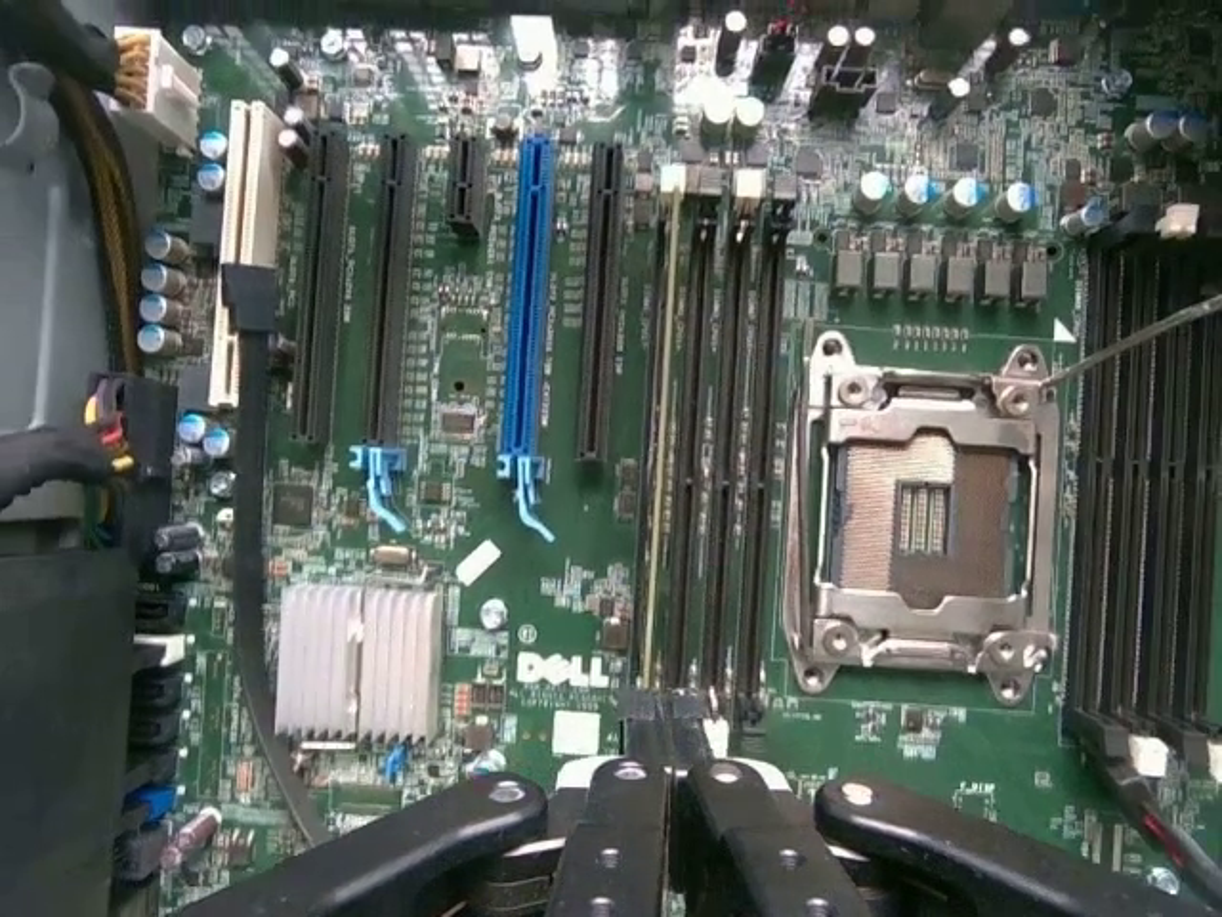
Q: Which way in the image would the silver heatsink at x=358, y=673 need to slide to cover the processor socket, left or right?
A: Right.
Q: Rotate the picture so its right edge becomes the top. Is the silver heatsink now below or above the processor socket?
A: Below.
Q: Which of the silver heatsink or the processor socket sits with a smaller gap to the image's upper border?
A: The processor socket.
